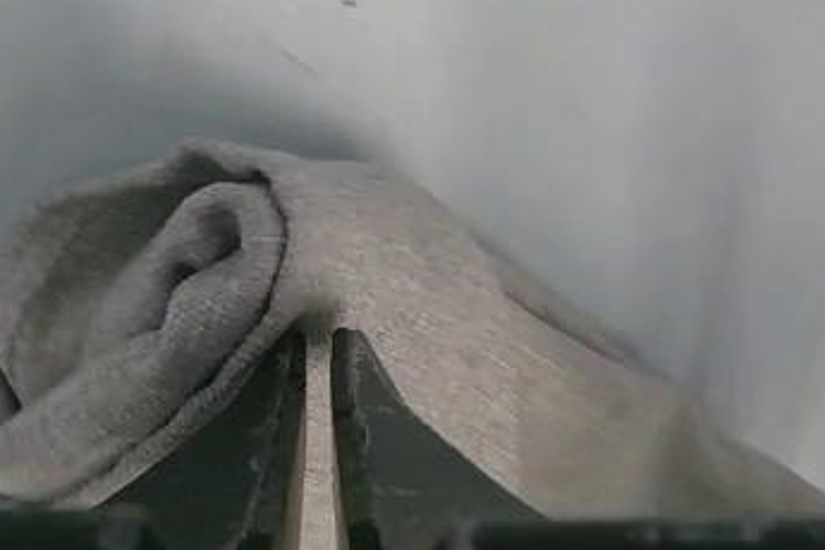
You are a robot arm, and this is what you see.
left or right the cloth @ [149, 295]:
left
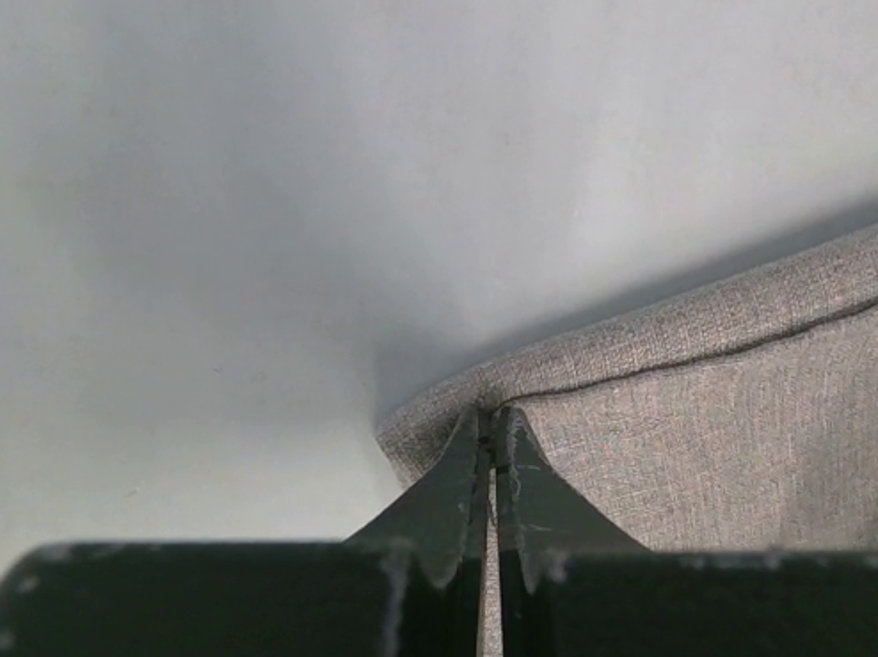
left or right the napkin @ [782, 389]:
right
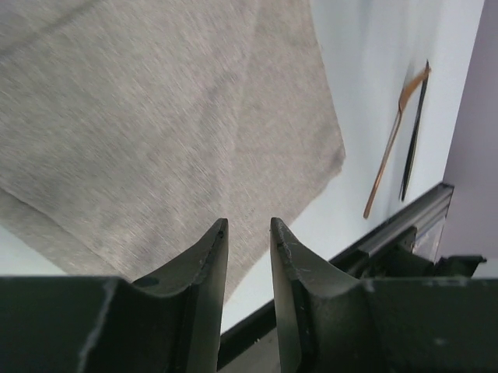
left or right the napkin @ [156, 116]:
left
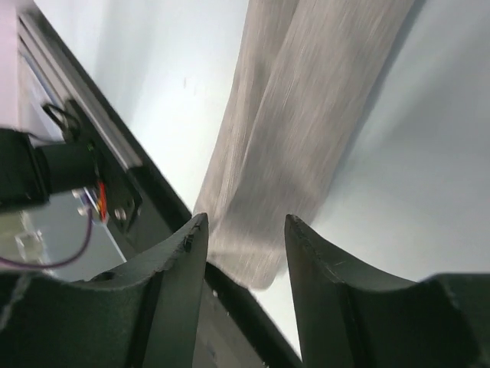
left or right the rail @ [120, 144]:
left
